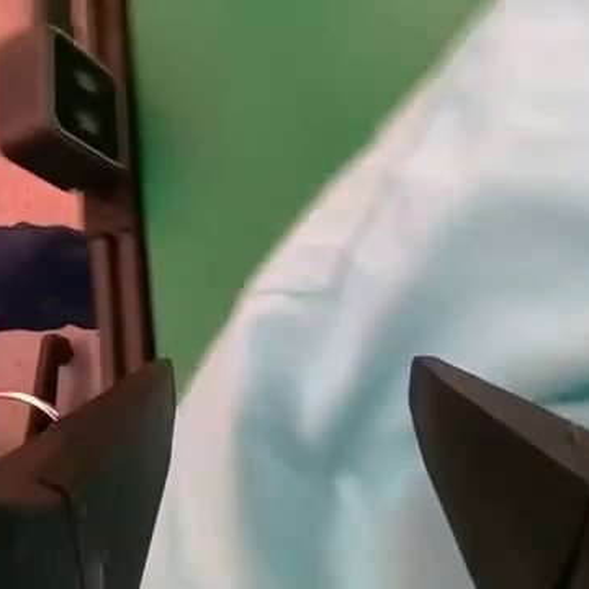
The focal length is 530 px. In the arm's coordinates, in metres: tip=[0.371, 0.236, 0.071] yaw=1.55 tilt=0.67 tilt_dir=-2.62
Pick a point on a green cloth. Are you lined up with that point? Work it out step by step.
Green cloth: at (270, 79)
Going straight down, the gripper lands at: (351, 393)
Offset right in the picture ≈ -0.031 m
Offset up in the picture ≈ 0.125 m
Picture right, in the arm's axes = (cos(yaw), sin(yaw)) = (cos(1.55), sin(1.55)) = (0.021, 1.000)
Picture up, in the arm's axes = (-sin(yaw), cos(yaw)) = (-1.000, 0.021)
Move = offset right × picture right + offset up × picture up = -0.031 × (0.021, 1.000) + 0.125 × (-1.000, 0.021) = (-0.126, -0.028) m
Target = tip + move = (0.371, 0.236) + (-0.126, -0.028) = (0.245, 0.208) m
Distance to move = √((-0.126)² + (-0.028)²) = 0.129 m
Lined up (within 0.02 m)? 0.129 ≥ 0.02, so no
